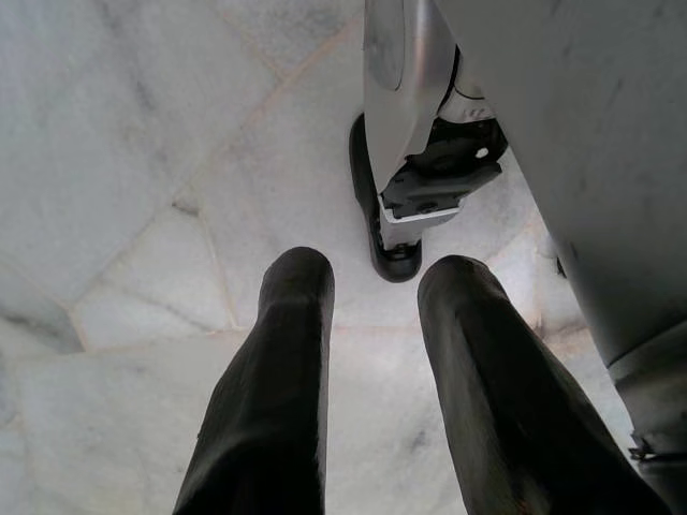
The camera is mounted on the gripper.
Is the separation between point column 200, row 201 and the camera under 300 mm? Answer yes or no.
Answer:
no
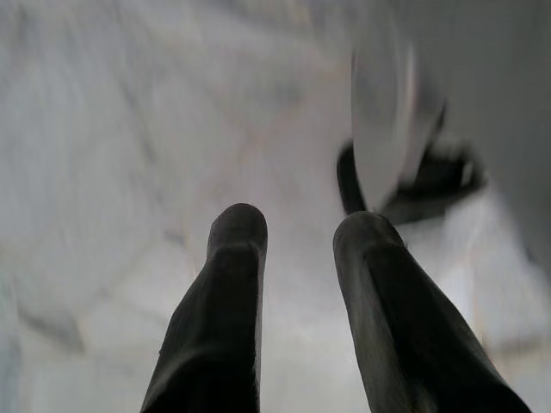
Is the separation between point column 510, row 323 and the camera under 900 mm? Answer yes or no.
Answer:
yes
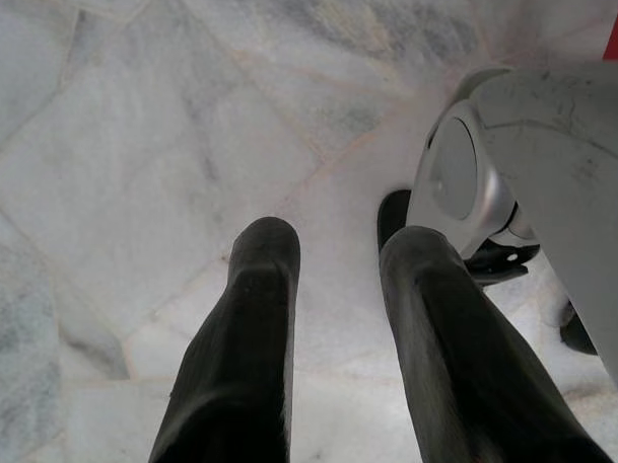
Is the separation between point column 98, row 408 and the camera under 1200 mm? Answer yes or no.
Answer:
yes
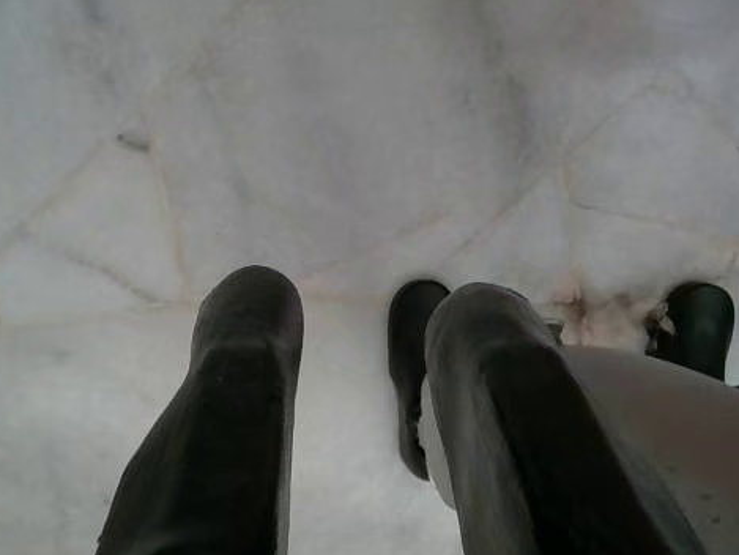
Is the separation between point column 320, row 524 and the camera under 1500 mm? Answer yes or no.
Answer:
yes
